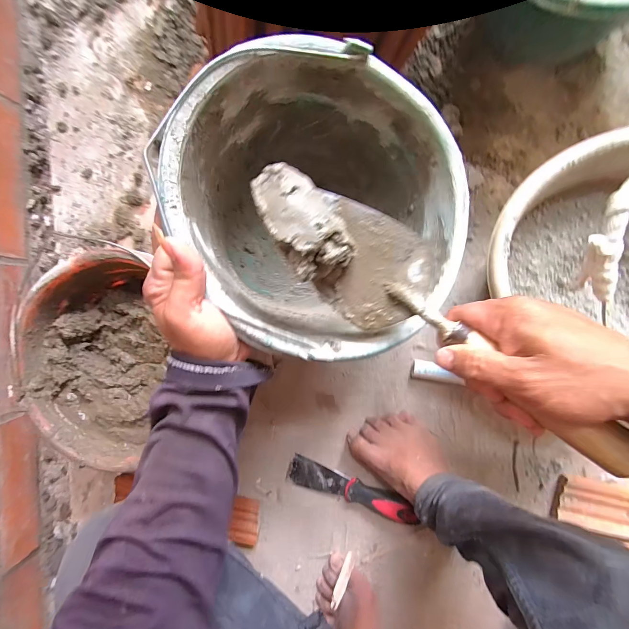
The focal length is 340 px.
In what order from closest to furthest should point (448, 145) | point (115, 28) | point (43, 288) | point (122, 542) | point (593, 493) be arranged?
point (122, 542) → point (448, 145) → point (43, 288) → point (593, 493) → point (115, 28)

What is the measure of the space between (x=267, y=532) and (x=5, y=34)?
34.16 inches

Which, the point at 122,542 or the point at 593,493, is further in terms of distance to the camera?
the point at 593,493

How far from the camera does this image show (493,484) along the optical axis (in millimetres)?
482

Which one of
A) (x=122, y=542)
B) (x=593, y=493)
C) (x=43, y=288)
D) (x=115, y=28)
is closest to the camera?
(x=122, y=542)

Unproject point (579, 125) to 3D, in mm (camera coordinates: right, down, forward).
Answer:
(351, -251, 450)

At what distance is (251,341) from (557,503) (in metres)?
0.493

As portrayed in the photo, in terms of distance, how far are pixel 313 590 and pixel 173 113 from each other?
0.642 meters

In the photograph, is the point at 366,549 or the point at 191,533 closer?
the point at 191,533

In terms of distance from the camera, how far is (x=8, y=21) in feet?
1.732

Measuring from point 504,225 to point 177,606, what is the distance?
0.401 m

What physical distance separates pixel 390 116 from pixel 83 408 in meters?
0.475

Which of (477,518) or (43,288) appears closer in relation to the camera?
(477,518)

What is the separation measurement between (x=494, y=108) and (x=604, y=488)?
534mm

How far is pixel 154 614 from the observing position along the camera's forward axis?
224 millimetres

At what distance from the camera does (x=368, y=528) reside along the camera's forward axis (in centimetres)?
51.1

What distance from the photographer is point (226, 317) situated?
262 millimetres

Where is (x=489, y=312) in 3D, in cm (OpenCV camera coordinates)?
(11.6, -0.1, 22.4)

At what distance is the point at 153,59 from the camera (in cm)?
51.6

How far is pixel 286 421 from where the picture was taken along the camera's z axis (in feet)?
1.695

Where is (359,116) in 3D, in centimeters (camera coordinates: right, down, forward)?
(4.5, -20.0, 34.4)

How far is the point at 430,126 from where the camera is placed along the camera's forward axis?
1.049 ft

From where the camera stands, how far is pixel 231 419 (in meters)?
0.281
